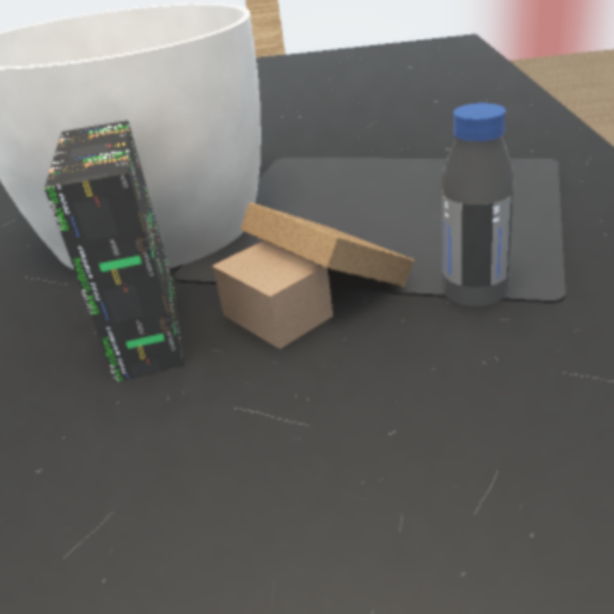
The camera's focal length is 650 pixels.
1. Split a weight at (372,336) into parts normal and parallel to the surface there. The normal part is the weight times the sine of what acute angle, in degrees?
Approx. 90 degrees.
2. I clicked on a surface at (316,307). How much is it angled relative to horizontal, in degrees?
Approx. 90 degrees.
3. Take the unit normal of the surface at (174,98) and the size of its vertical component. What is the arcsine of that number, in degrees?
Approx. 2 degrees.
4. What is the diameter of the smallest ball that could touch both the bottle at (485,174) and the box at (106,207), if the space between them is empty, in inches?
Approx. 7.1 inches.
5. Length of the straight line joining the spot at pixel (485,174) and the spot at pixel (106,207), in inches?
Approx. 8.5 inches.
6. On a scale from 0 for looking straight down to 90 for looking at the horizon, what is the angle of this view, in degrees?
Approx. 57 degrees.
